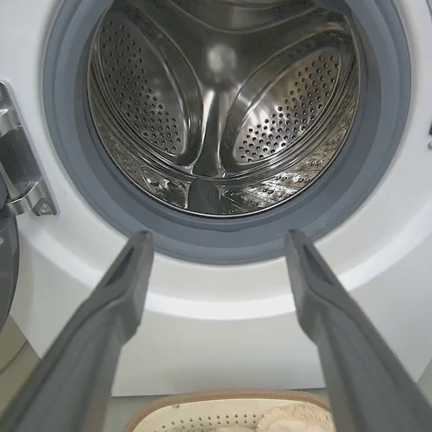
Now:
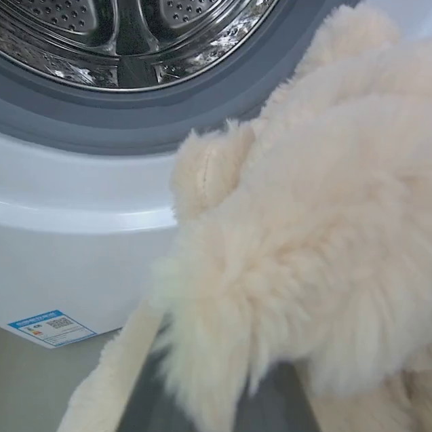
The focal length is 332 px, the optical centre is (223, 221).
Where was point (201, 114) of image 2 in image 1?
[247, 247]
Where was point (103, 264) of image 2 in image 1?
[143, 334]
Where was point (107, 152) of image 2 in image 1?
[175, 256]
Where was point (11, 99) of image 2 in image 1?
[129, 212]
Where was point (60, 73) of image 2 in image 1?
[158, 194]
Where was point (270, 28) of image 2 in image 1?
[304, 199]
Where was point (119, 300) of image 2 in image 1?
[142, 367]
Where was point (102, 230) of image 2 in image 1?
[153, 308]
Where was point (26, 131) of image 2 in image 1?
[131, 233]
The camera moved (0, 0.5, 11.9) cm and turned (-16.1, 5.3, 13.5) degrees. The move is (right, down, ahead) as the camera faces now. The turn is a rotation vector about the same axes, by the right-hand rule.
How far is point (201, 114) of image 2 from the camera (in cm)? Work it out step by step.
Same point in image 1: (247, 247)
Lens distortion: small
Corrected for the turn = (247, 247) rotated by (16.1, -5.3, -13.5) degrees = (211, 151)
Parallax in y = 151 - 114 = 37 px
Pixels from centre = 151 - 221 = -70 px
Depth = (focal length * move down - pixels from centre * move ahead) / parallax = (332 * 0.5 - (-70) * 11.9) / 37 = (166 - (-833)) / 37 = 999 / 37 = 27.0 cm
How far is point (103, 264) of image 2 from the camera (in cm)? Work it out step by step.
Same point in image 1: (143, 334)
Lens distortion: small
Corrected for the turn = (143, 334) rotated by (16.1, -5.3, -13.5) degrees = (133, 257)
Parallax in x = 133 - 103 = 30 px
Pixels from centre = 133 - 223 = -90 px
Depth = (focal length * move right - pixels from centre * move ahead) / parallax = (332 * 0 - (-90) * 11.9) / 30 = (0 - (-1071)) / 30 = 1071 / 30 = 35.7 cm
